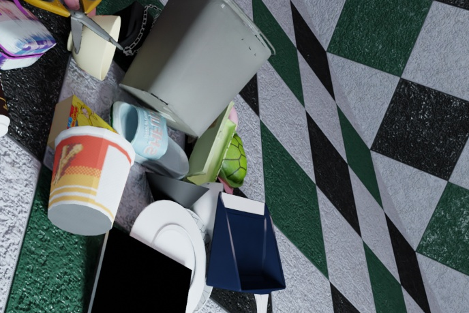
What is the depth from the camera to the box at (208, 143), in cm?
131.0
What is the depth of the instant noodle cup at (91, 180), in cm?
92.3
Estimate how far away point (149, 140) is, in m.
1.143
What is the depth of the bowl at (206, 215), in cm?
121.6
